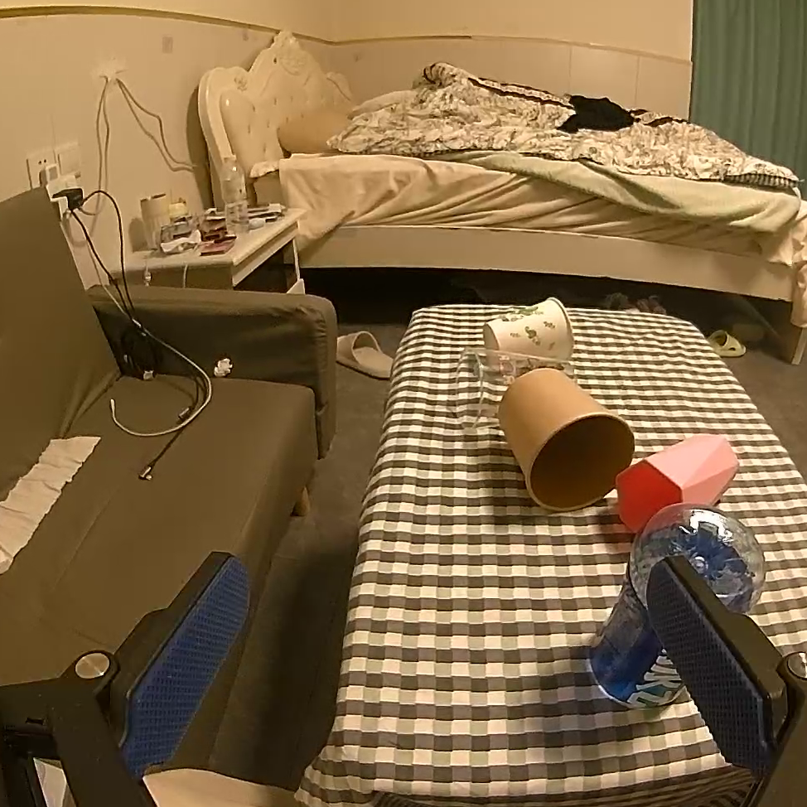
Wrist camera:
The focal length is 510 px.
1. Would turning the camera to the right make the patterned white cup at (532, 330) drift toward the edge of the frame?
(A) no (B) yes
A
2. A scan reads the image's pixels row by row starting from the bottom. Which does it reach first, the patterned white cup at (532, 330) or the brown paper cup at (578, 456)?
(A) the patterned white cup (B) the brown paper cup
B
